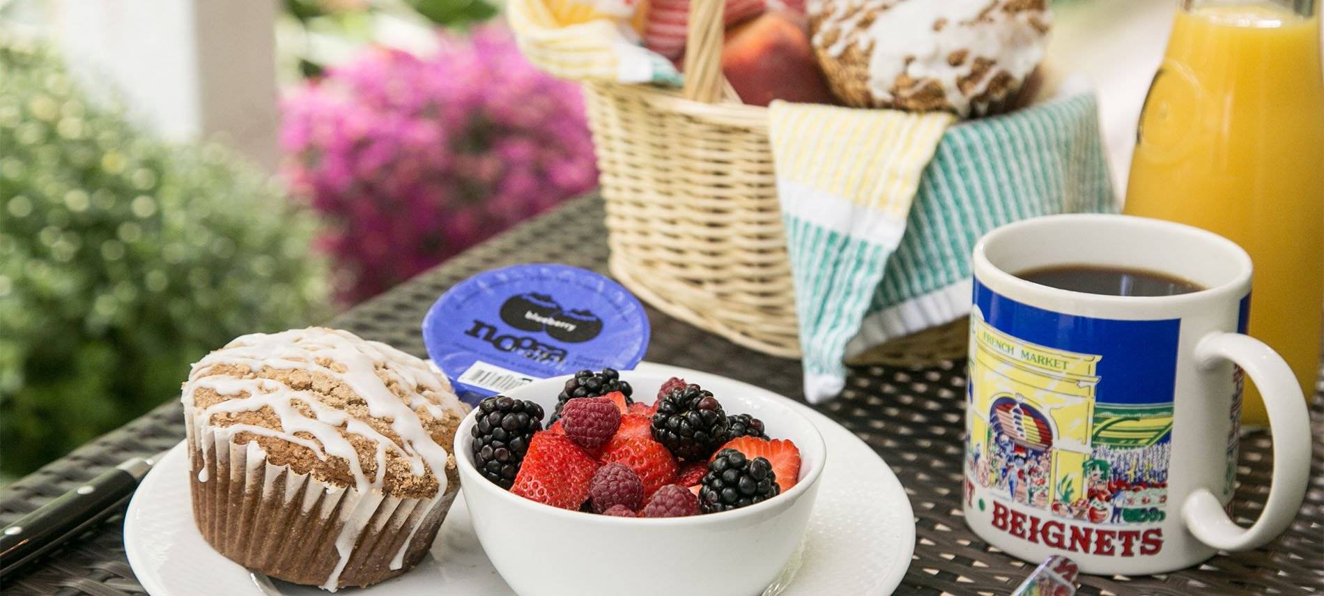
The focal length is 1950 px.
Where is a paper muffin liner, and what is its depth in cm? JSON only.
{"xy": [304, 516], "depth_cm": 62.7}
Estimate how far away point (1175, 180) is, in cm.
75.8
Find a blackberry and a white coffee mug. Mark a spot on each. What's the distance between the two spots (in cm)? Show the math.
Blackberry: pixel (503, 436), depth: about 61.4 cm
White coffee mug: pixel (1120, 400), depth: about 63.6 cm
Gap in the image plane: about 20.0 cm
Depth gap = 63.6 - 61.4 = 2.2 cm
Distance = sqrt(gap in the image plane^2 + depth gap^2) = sqrt(20.0^2 + 2.2^2) = 20.1 cm
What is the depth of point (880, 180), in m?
0.768
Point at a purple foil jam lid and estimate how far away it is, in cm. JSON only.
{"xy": [531, 327], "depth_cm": 76.1}
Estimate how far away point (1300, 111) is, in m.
0.737
